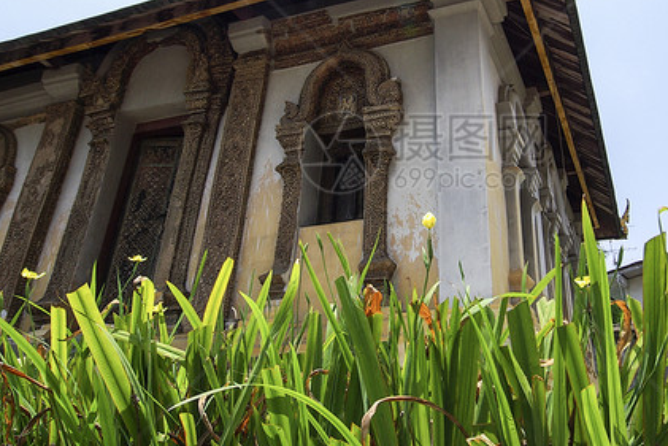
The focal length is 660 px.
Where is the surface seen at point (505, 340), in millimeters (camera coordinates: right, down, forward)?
(388, 260, 1476)

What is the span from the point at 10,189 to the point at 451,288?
516cm

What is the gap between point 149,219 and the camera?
6797 mm

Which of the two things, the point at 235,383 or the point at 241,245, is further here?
the point at 241,245

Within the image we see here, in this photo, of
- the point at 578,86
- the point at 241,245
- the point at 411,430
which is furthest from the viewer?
the point at 578,86

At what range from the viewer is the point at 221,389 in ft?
3.69

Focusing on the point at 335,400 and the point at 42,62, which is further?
the point at 42,62

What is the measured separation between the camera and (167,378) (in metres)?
1.43

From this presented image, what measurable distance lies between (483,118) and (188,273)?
275 centimetres

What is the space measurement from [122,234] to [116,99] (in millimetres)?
1383

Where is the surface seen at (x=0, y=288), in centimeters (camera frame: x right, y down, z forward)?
(-302, 56, 667)

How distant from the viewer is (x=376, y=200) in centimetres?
520

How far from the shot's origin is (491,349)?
41.1 inches

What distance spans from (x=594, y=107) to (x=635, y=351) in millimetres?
6767

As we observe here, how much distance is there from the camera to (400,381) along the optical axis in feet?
3.83

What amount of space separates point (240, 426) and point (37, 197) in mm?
6380

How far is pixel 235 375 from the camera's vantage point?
137 centimetres

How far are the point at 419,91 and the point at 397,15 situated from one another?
79 centimetres

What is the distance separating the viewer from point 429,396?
108cm

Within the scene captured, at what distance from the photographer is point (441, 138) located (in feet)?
16.7

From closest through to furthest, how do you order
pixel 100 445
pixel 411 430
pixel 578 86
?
pixel 411 430
pixel 100 445
pixel 578 86

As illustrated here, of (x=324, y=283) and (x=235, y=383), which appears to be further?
(x=324, y=283)

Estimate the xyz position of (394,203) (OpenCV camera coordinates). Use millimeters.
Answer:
(489, -161, 5182)
